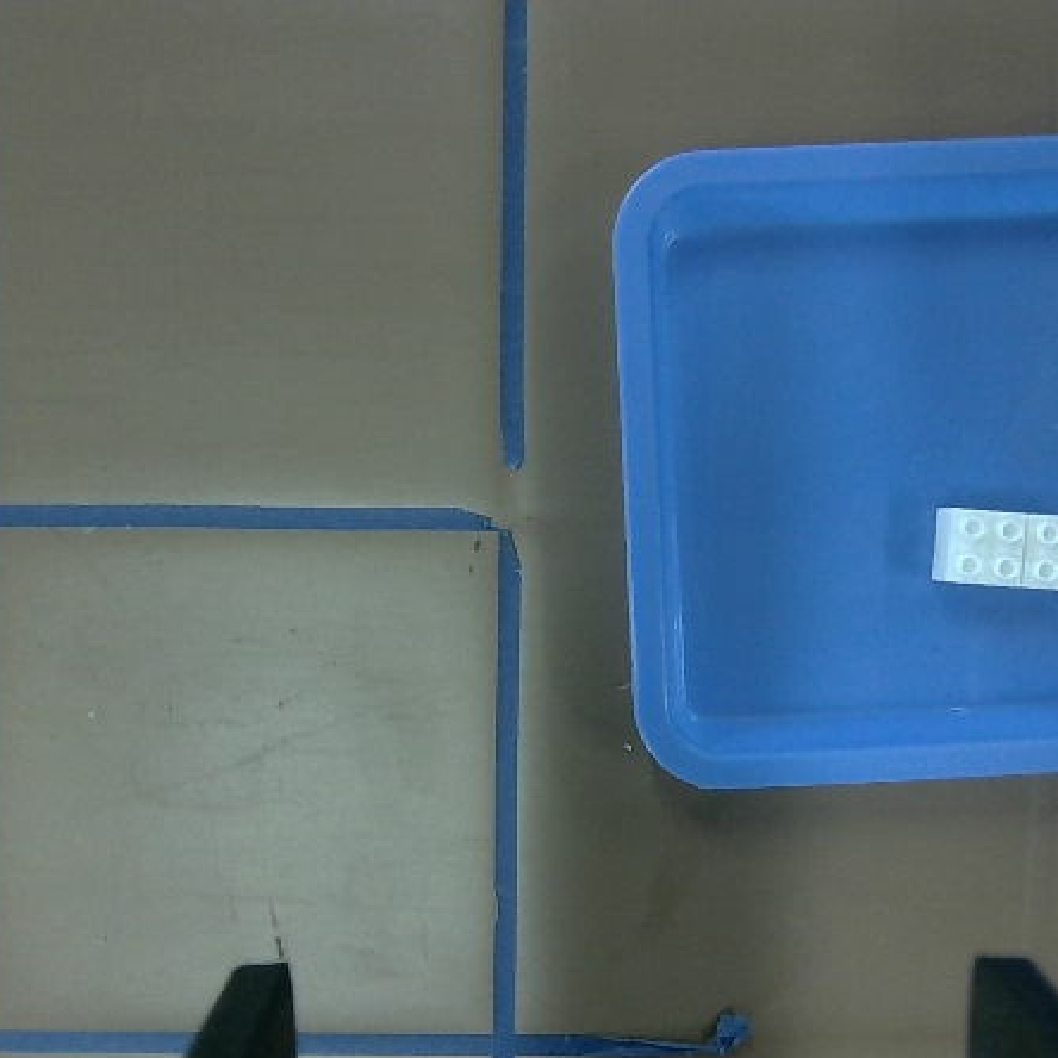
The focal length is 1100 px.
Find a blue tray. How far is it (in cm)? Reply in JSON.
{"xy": [875, 334], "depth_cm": 49.0}
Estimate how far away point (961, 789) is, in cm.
50.3
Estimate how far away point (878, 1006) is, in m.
0.507
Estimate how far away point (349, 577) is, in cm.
49.4
